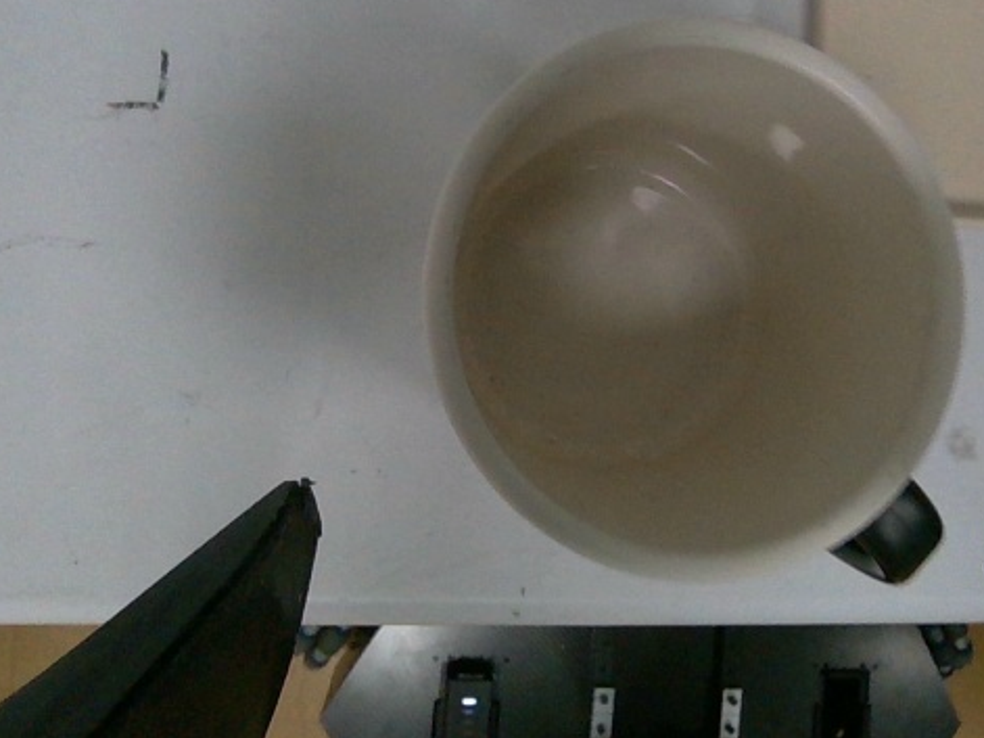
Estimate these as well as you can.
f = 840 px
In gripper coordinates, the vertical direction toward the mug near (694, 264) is down.
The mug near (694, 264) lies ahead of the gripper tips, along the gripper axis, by 11.9 centimeters.
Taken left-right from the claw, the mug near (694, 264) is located 2.7 centimeters right.
